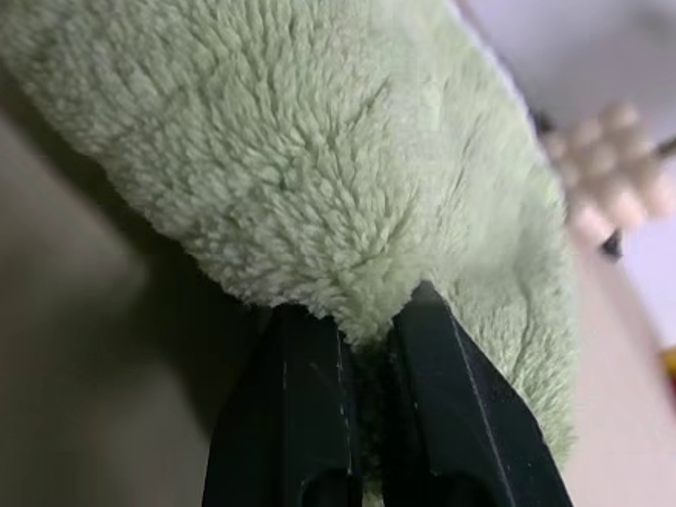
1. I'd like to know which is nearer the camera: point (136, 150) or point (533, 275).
Point (136, 150).
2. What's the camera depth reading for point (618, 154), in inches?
19.0in.
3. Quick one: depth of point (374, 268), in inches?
2.8in.
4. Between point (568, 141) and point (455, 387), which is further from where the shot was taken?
Point (568, 141).
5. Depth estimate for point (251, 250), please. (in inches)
2.7in.
